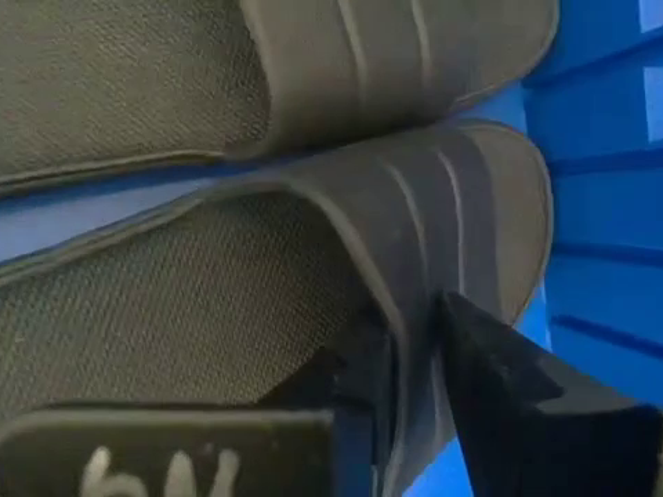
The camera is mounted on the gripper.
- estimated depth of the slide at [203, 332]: 11.9 cm
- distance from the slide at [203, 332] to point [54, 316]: 3.4 cm
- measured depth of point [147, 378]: 11.6 cm
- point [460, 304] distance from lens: 9.6 cm
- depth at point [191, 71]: 11.6 cm
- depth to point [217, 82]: 11.8 cm
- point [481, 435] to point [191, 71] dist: 10.7 cm
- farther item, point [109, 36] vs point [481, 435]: Point [109, 36]
